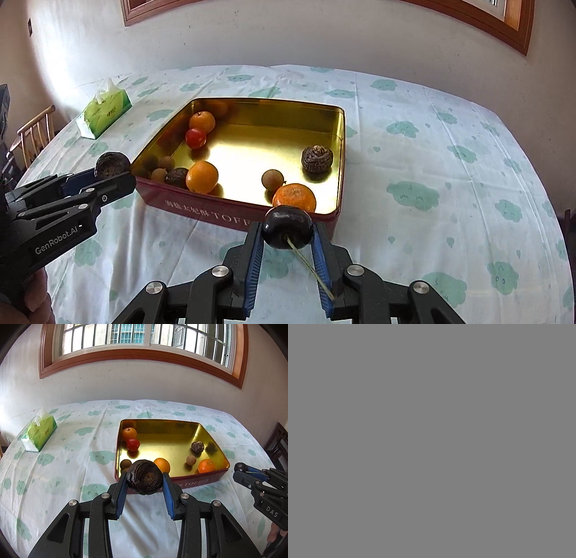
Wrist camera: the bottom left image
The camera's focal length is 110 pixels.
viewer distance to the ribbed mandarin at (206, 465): 209 mm
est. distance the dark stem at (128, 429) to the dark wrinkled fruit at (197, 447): 183 mm
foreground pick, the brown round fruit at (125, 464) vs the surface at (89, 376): the brown round fruit at (125, 464)
